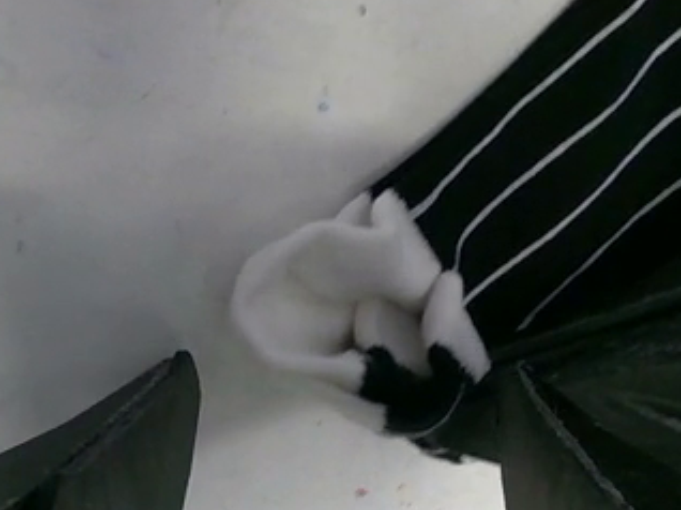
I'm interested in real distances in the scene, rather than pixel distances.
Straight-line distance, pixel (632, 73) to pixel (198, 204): 9.1 centimetres.
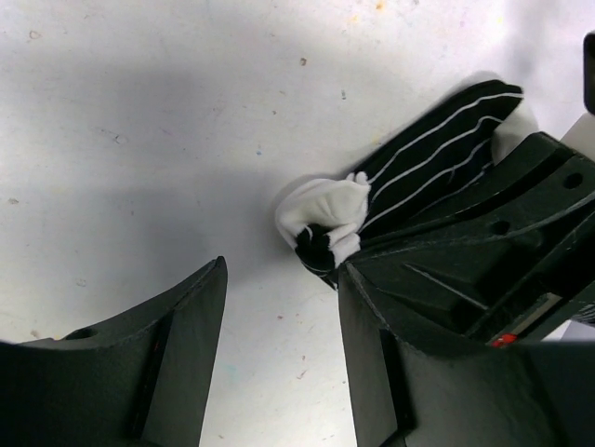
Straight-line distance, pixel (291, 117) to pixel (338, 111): 2.5 centimetres.
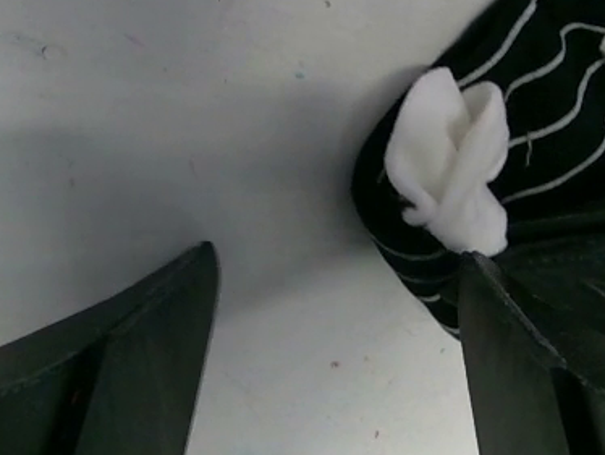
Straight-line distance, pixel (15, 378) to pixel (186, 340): 5.5 centimetres.
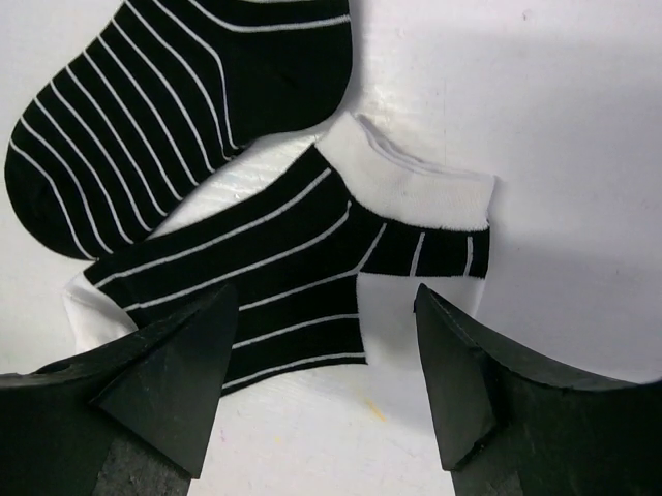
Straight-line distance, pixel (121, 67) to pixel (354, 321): 14.3 centimetres.
